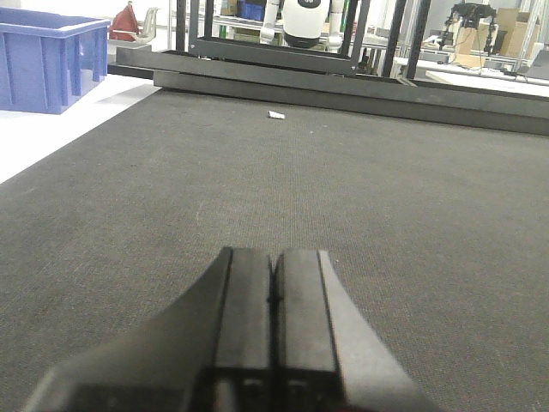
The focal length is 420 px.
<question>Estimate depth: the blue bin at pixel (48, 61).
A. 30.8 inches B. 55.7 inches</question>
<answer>A. 30.8 inches</answer>
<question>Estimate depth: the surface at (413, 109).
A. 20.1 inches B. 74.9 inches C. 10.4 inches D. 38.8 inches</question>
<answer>D. 38.8 inches</answer>
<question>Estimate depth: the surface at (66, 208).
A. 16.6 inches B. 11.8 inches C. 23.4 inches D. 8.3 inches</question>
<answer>A. 16.6 inches</answer>
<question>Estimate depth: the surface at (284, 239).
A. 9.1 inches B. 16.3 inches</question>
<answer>B. 16.3 inches</answer>
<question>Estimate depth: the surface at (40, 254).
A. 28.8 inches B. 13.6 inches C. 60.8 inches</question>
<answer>B. 13.6 inches</answer>
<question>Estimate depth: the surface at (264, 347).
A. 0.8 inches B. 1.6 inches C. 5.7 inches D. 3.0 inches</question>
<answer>D. 3.0 inches</answer>
